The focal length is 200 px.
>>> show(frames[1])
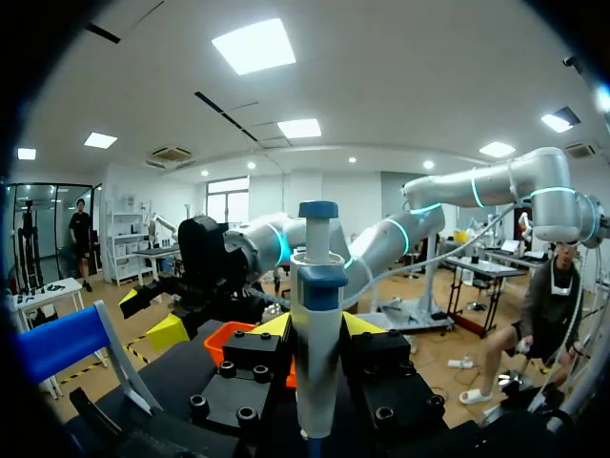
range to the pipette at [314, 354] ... 0.1 m
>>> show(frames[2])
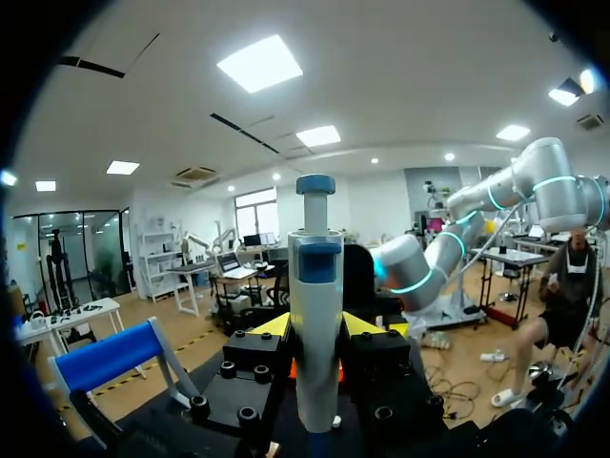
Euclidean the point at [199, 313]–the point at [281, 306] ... 2.1 m
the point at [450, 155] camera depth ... 3.7 m
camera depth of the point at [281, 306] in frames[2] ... 1.5 m
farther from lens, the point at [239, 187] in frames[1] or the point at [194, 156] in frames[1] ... the point at [239, 187] in frames[1]
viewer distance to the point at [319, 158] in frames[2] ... 3.9 m
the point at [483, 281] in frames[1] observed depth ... 2.1 m
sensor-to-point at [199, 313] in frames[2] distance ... 2.7 m
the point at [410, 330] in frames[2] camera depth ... 1.4 m
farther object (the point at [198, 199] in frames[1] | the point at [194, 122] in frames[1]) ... the point at [198, 199] in frames[1]
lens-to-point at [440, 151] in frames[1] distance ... 3.3 m
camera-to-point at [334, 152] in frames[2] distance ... 3.6 m
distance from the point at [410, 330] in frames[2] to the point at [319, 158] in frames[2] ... 3.5 m
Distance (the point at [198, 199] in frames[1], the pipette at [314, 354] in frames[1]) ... 6.8 m
